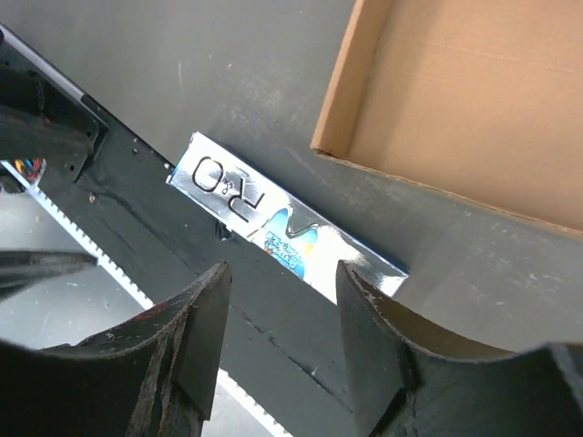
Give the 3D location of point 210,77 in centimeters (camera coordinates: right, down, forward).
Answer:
(-7.0, -12.5, 30.9)

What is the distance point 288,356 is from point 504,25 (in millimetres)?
287

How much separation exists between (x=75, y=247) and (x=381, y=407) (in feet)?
1.252

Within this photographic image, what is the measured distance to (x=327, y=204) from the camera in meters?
0.280

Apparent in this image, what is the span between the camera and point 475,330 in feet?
0.818

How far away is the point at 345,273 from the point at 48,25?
43.1 cm

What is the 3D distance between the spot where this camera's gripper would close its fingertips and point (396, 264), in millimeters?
142

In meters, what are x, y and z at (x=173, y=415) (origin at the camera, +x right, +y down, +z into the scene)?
(-0.025, 0.042, 0.076)

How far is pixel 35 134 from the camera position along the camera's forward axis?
17.1cm

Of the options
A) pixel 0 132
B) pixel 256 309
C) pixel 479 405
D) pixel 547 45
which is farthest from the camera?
pixel 256 309

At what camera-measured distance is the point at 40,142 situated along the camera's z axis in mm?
176

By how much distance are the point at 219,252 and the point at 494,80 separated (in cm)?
24.5

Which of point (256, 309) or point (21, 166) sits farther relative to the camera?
point (21, 166)

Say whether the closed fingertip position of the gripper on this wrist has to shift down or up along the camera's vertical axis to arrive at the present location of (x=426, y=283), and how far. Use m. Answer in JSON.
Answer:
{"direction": "down", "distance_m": 0.025}

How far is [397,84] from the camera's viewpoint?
25.6cm

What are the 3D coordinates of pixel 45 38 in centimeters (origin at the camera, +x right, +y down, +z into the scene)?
(-26.1, -19.4, 37.4)

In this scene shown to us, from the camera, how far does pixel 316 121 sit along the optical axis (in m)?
0.280

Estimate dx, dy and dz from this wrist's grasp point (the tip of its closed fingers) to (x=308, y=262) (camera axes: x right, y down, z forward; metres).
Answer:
(0.015, 0.008, 0.097)

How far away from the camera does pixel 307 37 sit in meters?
0.279

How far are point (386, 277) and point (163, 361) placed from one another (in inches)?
7.13

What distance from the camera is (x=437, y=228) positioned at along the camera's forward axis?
0.254 m

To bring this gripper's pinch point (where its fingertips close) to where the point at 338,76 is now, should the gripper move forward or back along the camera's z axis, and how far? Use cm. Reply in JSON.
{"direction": "forward", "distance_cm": 6.2}

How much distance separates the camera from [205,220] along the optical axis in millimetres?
316

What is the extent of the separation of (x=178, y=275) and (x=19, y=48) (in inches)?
12.18

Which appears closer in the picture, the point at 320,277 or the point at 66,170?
the point at 320,277

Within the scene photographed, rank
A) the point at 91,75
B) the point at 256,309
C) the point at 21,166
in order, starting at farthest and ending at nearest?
the point at 21,166 → the point at 91,75 → the point at 256,309
